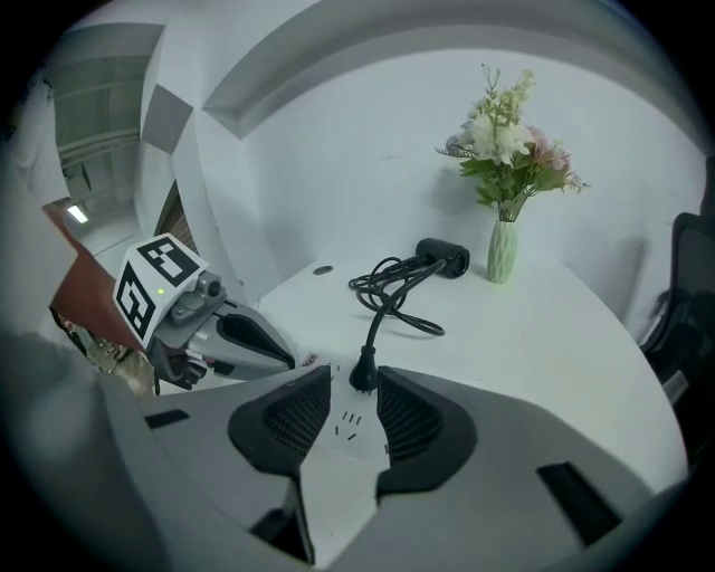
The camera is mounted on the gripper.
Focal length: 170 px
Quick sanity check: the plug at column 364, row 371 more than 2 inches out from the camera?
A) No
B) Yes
B)
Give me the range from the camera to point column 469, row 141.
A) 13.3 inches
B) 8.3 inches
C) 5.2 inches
B)
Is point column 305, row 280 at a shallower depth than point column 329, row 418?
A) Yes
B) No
B)
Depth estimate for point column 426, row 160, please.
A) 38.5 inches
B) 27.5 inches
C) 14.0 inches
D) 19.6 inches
C)
